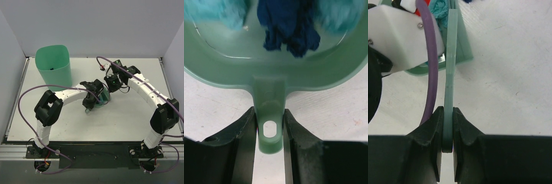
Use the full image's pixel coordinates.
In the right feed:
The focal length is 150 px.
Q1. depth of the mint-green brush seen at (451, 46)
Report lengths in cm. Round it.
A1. 14 cm

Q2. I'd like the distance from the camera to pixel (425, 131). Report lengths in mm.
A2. 85 mm

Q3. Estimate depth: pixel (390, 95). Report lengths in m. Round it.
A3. 0.31 m

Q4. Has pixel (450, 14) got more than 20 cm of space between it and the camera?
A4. no

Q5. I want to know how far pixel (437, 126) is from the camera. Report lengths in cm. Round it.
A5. 9 cm

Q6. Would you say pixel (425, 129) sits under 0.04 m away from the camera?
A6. no

